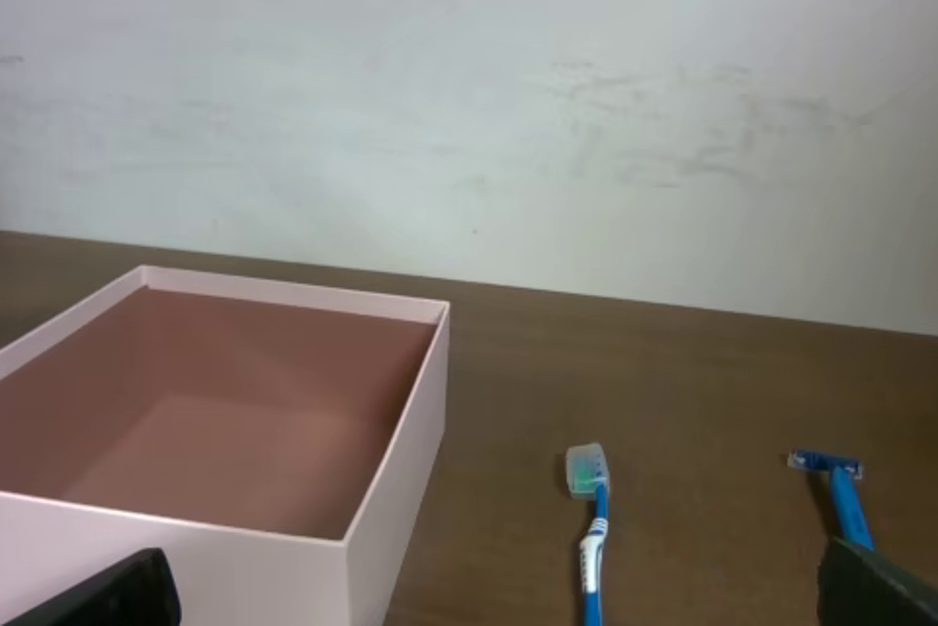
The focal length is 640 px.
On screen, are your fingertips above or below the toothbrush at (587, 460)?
The fingertips appear below the toothbrush at (587, 460) in the picture.
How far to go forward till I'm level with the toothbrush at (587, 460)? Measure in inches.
About 9.5 inches.
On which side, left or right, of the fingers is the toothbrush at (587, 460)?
The toothbrush at (587, 460)? right.
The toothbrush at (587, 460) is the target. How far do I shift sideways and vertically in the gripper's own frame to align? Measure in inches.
Shift 2.4 inches to the right and 5.6 inches down.
